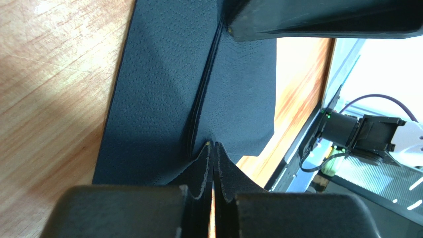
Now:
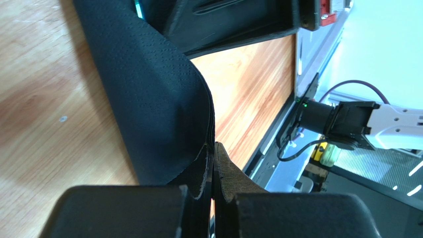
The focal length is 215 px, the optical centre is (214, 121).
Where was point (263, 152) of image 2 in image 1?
[287, 162]
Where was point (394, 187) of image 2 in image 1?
[394, 200]
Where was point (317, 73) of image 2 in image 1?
[341, 85]
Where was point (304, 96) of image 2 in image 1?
[328, 107]
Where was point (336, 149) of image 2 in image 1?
[338, 159]
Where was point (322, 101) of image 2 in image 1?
[341, 113]
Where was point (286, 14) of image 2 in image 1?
moved
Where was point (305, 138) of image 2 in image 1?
[322, 148]
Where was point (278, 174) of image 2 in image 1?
[294, 183]
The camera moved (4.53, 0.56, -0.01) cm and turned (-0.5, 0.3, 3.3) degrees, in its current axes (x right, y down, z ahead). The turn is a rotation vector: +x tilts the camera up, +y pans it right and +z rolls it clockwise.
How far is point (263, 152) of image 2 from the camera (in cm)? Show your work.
Match in image 1: (287, 162)
Lens distortion: small
Without the rotation = (287, 162) rotated by (0.5, -0.3, -3.3) degrees = (288, 156)
Shift in x = 288 - 263 = 25 px
Pixels from centre = 288 - 214 = 74 px
Depth = (focal length * move right - pixels from centre * move ahead) / shift = (215 * 4.53 - 74 * (-0.01)) / 25 = (973.95 - (-0.74)) / 25 = 974.69 / 25 = 39.0 cm
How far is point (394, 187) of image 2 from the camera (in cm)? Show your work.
Match in image 1: (394, 200)
Lens distortion: small
Without the rotation = (394, 200) rotated by (0.5, -0.3, -3.3) degrees = (396, 187)
Shift in x = 396 - 394 = 2 px, too small to triangulate
Depth: about 367.4 cm
